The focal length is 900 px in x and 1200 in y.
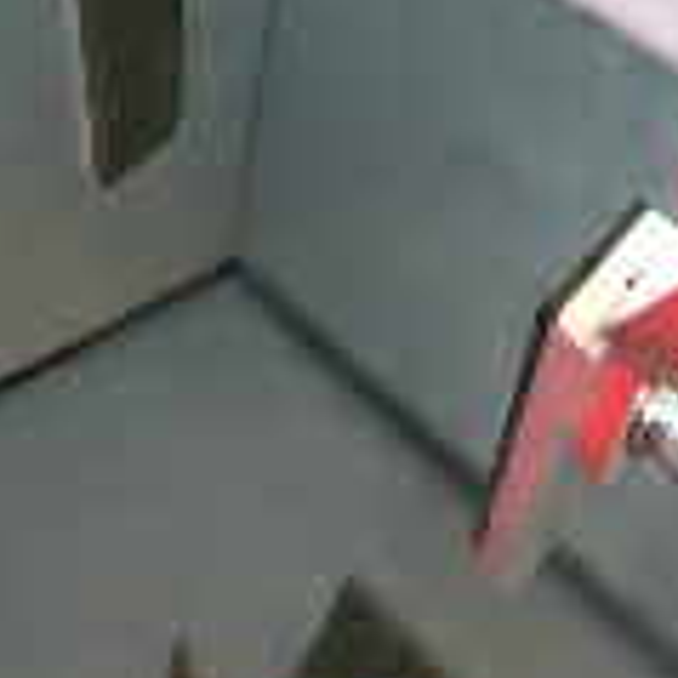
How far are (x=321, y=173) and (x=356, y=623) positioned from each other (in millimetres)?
258

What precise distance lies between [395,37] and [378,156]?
6.0 cm

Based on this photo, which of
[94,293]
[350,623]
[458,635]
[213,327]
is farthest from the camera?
[213,327]

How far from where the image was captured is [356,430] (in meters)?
0.51

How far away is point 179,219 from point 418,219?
0.474 feet

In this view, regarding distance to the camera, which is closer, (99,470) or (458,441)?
(99,470)

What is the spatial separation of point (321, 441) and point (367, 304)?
0.07 meters

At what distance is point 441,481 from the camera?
491 millimetres

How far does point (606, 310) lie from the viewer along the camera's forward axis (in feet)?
0.36

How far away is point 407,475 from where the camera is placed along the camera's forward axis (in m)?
0.49

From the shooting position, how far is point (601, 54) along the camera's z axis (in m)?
0.53

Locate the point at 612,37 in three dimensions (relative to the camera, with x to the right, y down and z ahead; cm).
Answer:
(14.8, -12.2, 52.5)

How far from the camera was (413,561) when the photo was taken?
448 mm

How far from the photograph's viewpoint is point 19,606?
1.249ft

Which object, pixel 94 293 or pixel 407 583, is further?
pixel 94 293

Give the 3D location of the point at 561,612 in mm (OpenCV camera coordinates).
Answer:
(109, 102, 444)

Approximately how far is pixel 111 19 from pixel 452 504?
1.235 ft

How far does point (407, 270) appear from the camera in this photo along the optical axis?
0.53 metres

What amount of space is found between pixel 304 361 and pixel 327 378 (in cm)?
1.6

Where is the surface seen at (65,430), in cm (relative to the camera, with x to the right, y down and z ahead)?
(-14.4, 3.6, 45.9)

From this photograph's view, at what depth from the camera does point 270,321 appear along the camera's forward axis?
0.56 metres

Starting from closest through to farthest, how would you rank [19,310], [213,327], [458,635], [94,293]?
[458,635] < [19,310] < [94,293] < [213,327]

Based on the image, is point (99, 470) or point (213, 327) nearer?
point (99, 470)
